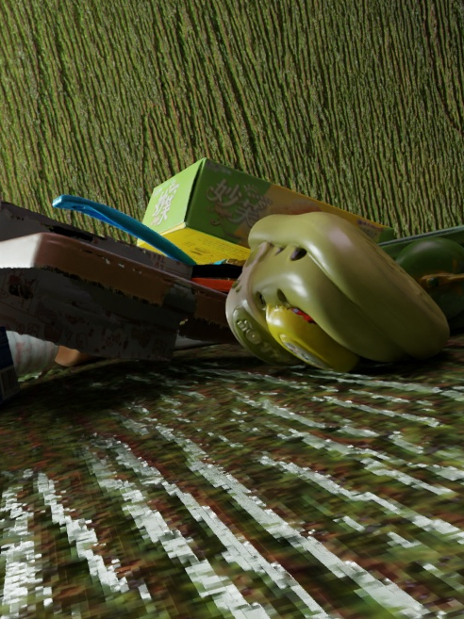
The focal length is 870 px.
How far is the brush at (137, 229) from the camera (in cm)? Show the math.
Opposite edges: (53, 200), (233, 279)
True span parallel to the image plane ≈ 17.9 cm
Span in the image = sqrt((233 - 53)^2 + (279 - 200)^2) = 197 px
Depth = focal length * true span / span in the image = 870 * 17.9 / 197 = 79.1 cm
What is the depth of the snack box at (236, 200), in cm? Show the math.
Opposite edges: (181, 171), (377, 242)
True span parallel to the image plane ≈ 20.7 cm
Span in the image = sqrt((377 - 181)^2 + (242 - 171)^2) = 208 px
Depth = focal length * true span / span in the image = 870 * 20.7 / 208 = 86.6 cm
